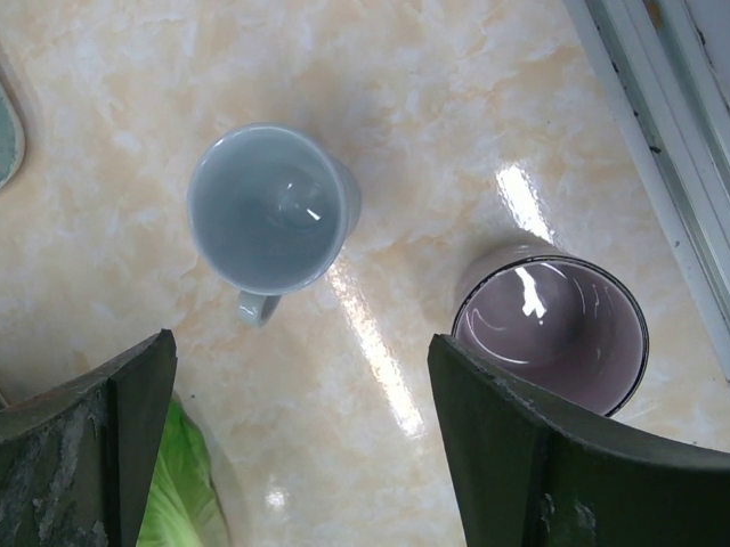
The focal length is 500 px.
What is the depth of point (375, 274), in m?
0.338
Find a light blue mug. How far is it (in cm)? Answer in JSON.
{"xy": [273, 211], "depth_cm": 32.1}
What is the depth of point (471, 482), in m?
0.111
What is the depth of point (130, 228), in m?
0.379
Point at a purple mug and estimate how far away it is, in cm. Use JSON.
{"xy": [552, 331], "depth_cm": 31.1}
